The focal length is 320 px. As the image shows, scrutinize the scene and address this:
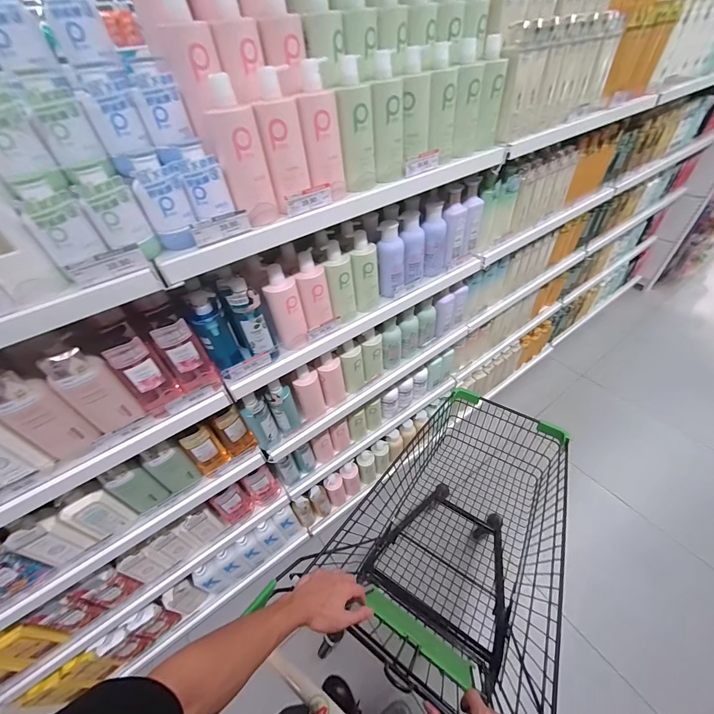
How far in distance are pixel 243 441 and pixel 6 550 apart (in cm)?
50.2

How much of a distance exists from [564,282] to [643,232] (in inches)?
33.40

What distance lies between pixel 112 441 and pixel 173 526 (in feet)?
1.398

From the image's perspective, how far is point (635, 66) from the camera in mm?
1049

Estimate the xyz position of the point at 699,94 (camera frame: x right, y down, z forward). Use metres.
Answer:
(1.578, -1.207, 1.485)

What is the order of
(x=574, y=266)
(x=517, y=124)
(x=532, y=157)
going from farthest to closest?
(x=574, y=266)
(x=532, y=157)
(x=517, y=124)

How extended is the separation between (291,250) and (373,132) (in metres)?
0.309

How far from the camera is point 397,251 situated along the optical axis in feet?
2.865

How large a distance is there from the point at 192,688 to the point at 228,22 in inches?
36.32

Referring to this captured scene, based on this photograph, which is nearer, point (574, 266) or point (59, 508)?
point (59, 508)

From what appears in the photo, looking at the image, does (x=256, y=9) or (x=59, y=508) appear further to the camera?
(x=59, y=508)

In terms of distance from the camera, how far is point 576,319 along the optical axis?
2053 millimetres

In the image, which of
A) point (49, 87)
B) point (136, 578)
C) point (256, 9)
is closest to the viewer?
point (49, 87)

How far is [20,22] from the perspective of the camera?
470 mm

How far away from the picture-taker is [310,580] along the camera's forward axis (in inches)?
23.38

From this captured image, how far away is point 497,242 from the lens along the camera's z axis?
111.4cm

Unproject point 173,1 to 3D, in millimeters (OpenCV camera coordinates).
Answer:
(-278, -538, 488)

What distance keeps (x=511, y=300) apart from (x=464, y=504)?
87.7 centimetres

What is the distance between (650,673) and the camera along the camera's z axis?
1259mm

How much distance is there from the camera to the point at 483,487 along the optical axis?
1.121 meters

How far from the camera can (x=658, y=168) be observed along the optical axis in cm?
156.7

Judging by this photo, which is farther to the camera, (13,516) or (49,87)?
(13,516)

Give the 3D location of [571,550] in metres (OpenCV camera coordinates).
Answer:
(1.078, 0.969, 1.619)
